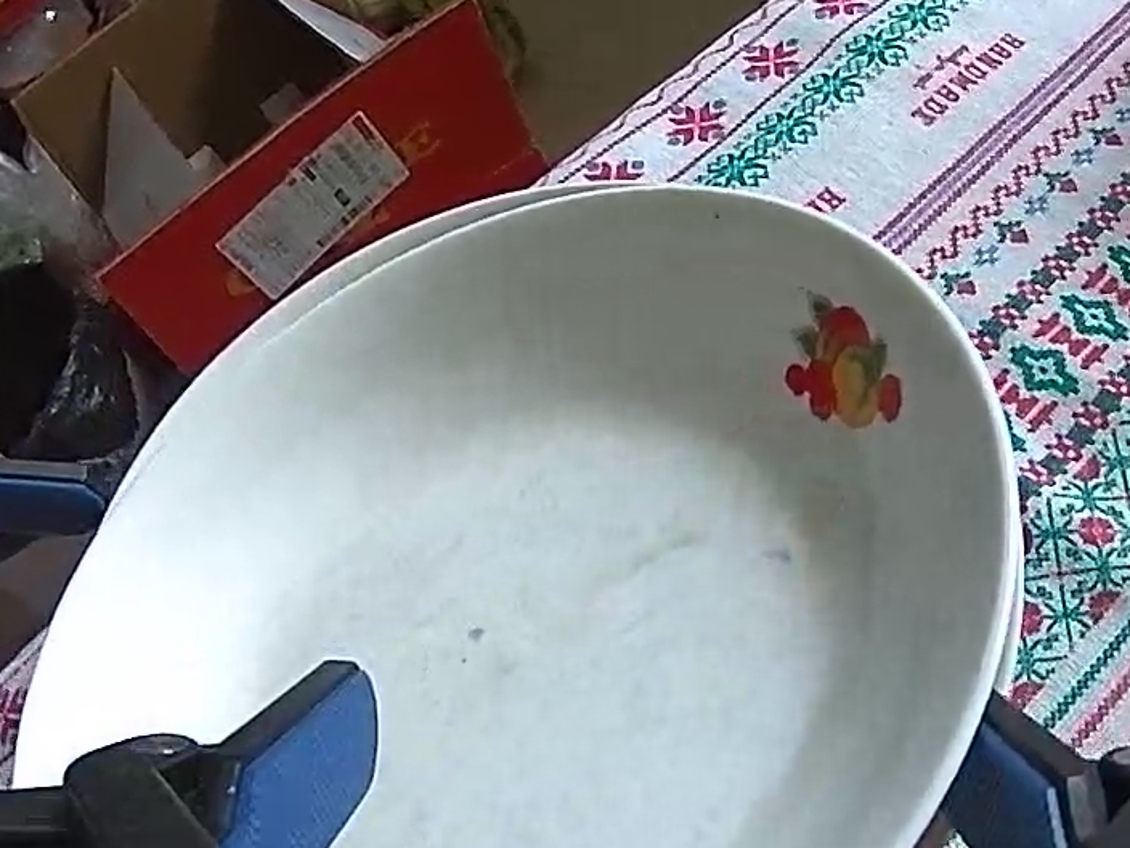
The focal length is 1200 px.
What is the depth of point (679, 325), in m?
0.207
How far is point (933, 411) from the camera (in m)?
0.175
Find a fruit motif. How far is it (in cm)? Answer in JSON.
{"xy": [843, 375], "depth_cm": 18.9}
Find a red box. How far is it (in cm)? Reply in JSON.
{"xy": [211, 55], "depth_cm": 95.5}
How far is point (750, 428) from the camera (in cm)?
19.6
